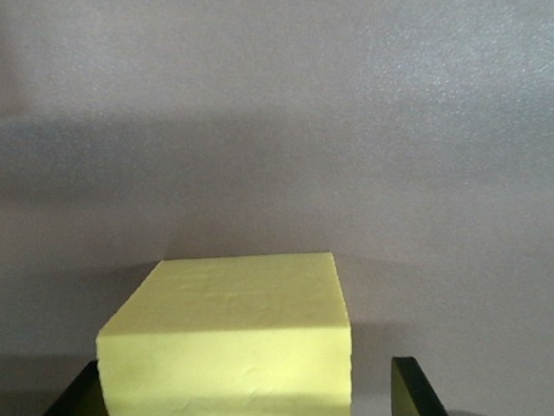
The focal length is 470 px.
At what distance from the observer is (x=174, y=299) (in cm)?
13.2

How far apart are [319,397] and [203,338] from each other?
0.102 ft

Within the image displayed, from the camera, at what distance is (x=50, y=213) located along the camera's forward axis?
16.9 centimetres

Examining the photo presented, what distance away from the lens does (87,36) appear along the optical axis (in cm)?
15.6

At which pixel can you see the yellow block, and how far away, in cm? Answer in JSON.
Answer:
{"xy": [228, 377], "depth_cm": 11.2}

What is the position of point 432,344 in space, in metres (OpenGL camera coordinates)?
(0.058, -0.051, -0.174)

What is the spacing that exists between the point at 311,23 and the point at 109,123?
0.251ft

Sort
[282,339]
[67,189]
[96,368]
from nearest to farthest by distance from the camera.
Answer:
[282,339], [96,368], [67,189]

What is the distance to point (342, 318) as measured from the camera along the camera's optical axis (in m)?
0.114

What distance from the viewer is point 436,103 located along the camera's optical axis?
0.513 ft

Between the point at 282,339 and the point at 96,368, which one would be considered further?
the point at 96,368

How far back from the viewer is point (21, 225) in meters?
0.170

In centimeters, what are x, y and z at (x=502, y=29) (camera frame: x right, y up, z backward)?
(7.4, 5.9, -15.1)

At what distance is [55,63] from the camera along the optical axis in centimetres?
15.8

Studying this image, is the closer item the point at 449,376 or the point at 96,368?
the point at 96,368

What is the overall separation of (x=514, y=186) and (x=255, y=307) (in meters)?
0.102

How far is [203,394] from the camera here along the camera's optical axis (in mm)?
113

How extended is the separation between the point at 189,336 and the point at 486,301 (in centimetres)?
11.4
